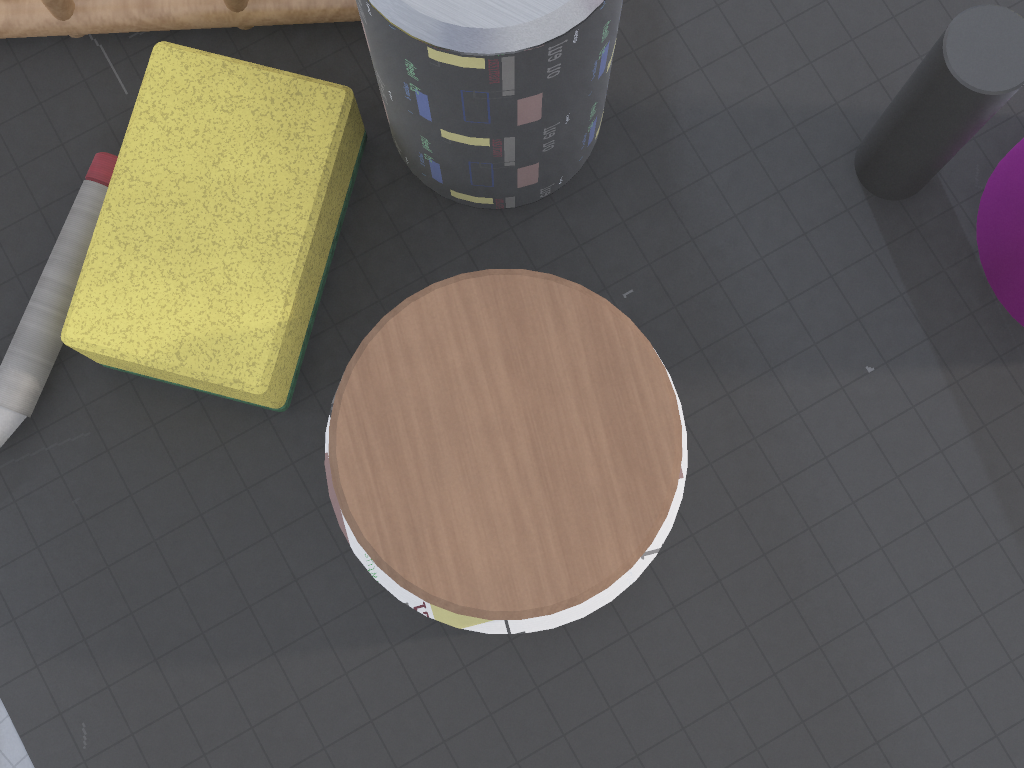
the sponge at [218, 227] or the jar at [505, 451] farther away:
the sponge
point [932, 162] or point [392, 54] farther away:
point [932, 162]
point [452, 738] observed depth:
14.7in
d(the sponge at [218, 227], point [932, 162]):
7.9in
